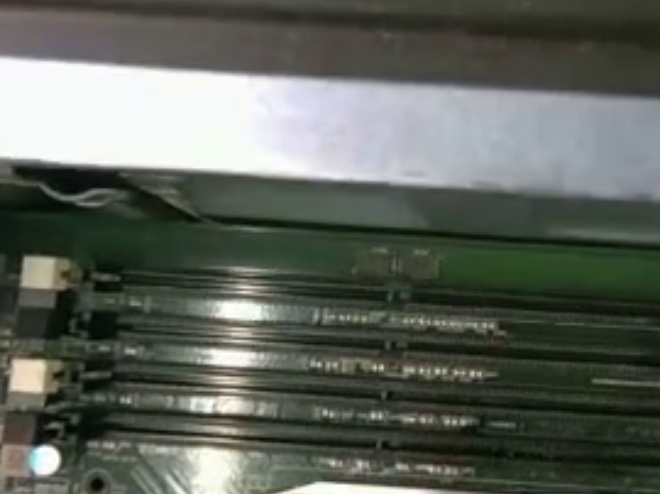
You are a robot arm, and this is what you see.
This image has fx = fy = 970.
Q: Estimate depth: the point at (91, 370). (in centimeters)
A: 21.5 centimeters
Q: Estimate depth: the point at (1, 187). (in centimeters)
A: 20.8 centimeters
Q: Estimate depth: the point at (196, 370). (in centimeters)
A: 21.4 centimeters
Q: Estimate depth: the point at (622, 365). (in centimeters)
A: 19.9 centimeters
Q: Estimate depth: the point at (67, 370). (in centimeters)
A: 20.8 centimeters
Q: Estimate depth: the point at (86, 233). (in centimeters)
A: 21.6 centimeters
